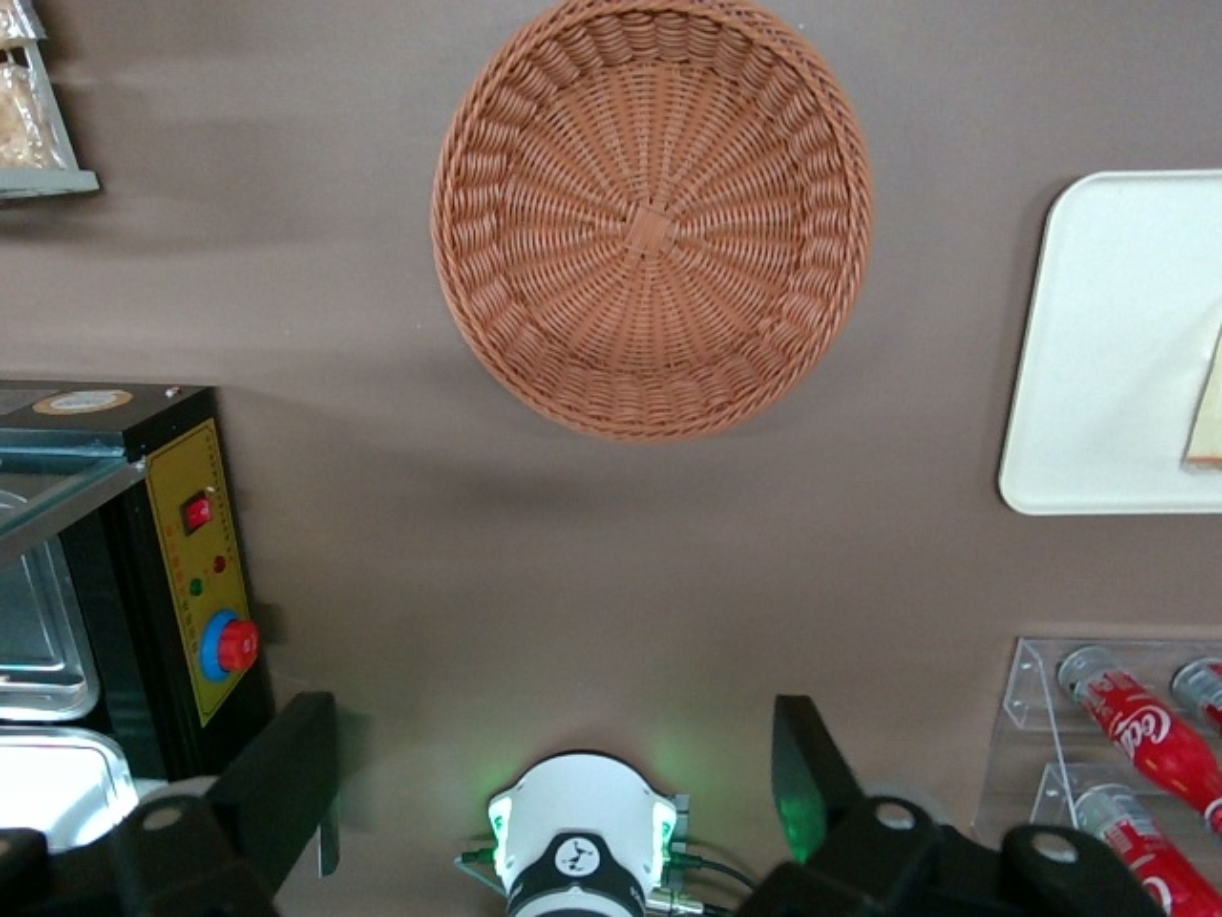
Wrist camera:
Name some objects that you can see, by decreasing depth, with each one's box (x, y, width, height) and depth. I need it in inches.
- clear acrylic bottle rack: [974, 638, 248, 248], 28.2 in
- red Coca-Cola bottle: [1075, 785, 147, 132], 25.0 in
- white rectangular tray: [999, 170, 223, 344], 22.1 in
- red Coca-Cola bottle: [1058, 646, 164, 187], 22.0 in
- black and yellow oven: [0, 380, 275, 468], 21.1 in
- round wicker basket: [432, 0, 439, 439], 20.8 in
- gray rack: [0, 42, 99, 162], 20.7 in

